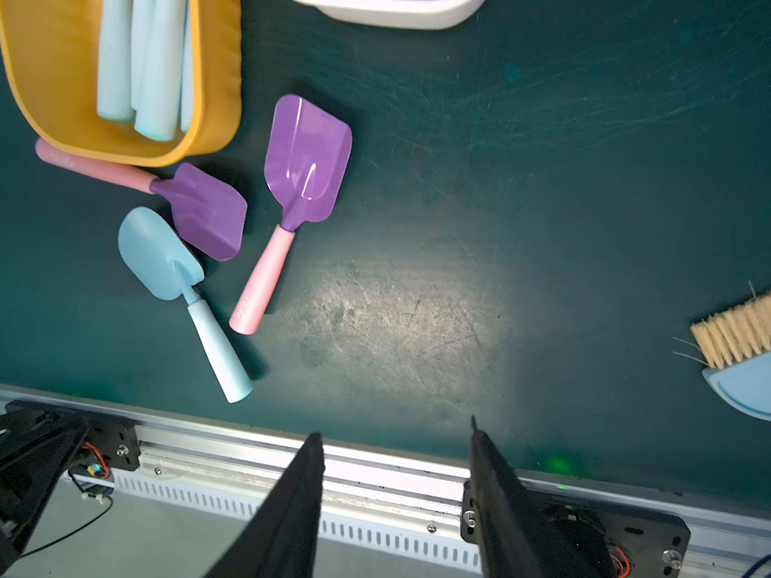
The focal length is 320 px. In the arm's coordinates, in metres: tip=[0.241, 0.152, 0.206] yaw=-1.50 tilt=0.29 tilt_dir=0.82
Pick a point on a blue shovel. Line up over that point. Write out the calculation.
Blue shovel: pixel (156, 256)
Spot straight below the gripper: (437, 276)
Gap right in the picture ≈ -0.278 m
Gap up in the picture ≈ 0.005 m
Picture right, in the arm's axes = (cos(yaw), sin(yaw)) = (cos(-1.50), sin(-1.50)) = (0.071, -0.997)
Picture up, in the arm's axes = (-sin(yaw), cos(yaw)) = (0.997, 0.071)
Move = gap right * picture right + gap up * picture up = -0.278 * (0.071, -0.997) + 0.005 * (0.997, 0.071) = (-0.015, 0.278) m
Target = tip + move = (0.241, 0.152) + (-0.015, 0.278) = (0.226, 0.430) m
Length of the move = sqrt((-0.015)^2 + 0.278^2) = 0.278 m
Already lined up (within 0.02 m)? 0.278 >= 0.02, so no
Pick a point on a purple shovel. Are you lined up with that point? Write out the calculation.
Purple shovel: pixel (311, 139)
Spot straight below the gripper: (437, 276)
Gap right in the picture ≈ -0.105 m
Gap up in the picture ≈ 0.105 m
Picture right, in the arm's axes = (cos(yaw), sin(yaw)) = (cos(-1.50), sin(-1.50)) = (0.071, -0.997)
Picture up, in the arm's axes = (-sin(yaw), cos(yaw)) = (0.997, 0.071)
Move = gap right * picture right + gap up * picture up = -0.105 * (0.071, -0.997) + 0.105 * (0.997, 0.071) = (0.097, 0.112) m
Target = tip + move = (0.241, 0.152) + (0.097, 0.112) = (0.338, 0.264) m
Length of the move = sqrt(0.097^2 + 0.112^2) = 0.148 m
Lined up (within 0.02 m)? 0.148 >= 0.02, so no
